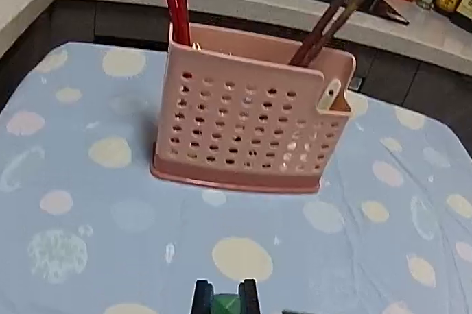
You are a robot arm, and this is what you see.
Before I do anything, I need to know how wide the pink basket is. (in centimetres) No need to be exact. 18 cm.
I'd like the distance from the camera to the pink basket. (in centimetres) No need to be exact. 38 cm.
